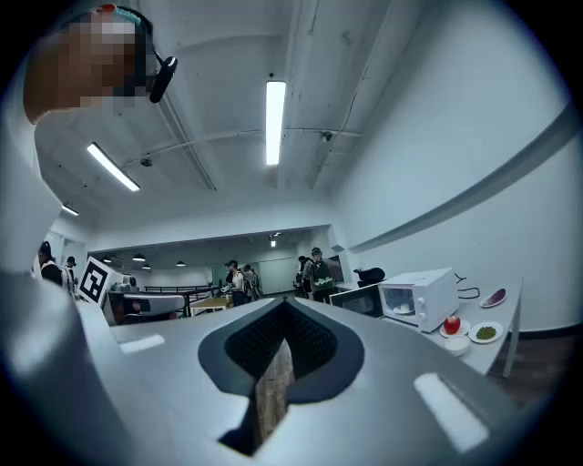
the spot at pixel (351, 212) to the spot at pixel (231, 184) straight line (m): 2.84
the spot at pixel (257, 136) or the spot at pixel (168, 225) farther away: spot at pixel (168, 225)
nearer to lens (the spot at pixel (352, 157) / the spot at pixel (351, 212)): spot at pixel (352, 157)
